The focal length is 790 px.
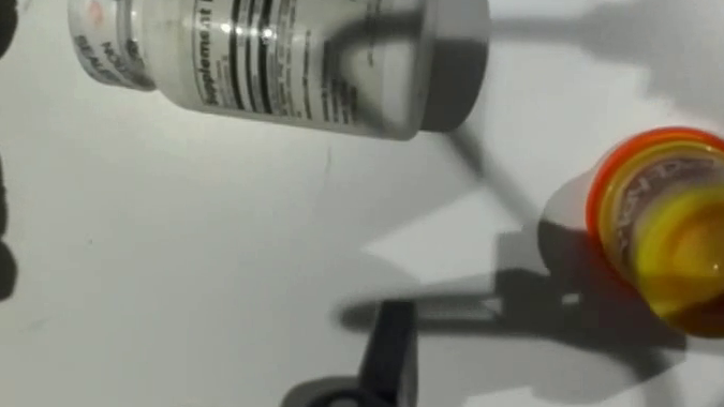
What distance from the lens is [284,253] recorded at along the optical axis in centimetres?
24.8

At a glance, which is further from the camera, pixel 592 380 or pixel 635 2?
pixel 592 380

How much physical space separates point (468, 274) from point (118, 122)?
0.113m

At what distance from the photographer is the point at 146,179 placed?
250 millimetres

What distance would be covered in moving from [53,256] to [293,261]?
7.5cm

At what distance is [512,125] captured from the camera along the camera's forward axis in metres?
0.227

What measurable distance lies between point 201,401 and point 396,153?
10.4 cm

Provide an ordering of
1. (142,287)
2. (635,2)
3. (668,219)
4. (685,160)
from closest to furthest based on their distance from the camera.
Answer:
1. (668,219)
2. (685,160)
3. (635,2)
4. (142,287)

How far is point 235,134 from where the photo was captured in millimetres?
242

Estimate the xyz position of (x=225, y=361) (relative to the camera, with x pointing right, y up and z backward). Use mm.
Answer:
(-42, -50, -259)

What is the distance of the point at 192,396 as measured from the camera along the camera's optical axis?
0.263 m

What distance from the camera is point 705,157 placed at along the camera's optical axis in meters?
0.193

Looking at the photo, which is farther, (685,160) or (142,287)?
(142,287)

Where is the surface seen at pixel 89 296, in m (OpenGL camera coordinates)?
(-0.084, -0.029, -0.262)

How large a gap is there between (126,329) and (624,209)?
6.33 inches

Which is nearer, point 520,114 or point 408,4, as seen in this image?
point 408,4

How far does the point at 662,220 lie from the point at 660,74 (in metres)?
0.065

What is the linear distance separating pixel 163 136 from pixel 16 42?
49mm

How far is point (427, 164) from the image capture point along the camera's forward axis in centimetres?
23.4

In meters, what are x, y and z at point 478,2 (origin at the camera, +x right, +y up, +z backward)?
(0.033, 0.057, -0.221)

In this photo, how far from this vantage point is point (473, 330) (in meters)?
0.242

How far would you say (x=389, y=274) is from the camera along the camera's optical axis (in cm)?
24.3

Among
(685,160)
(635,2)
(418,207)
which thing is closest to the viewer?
(685,160)
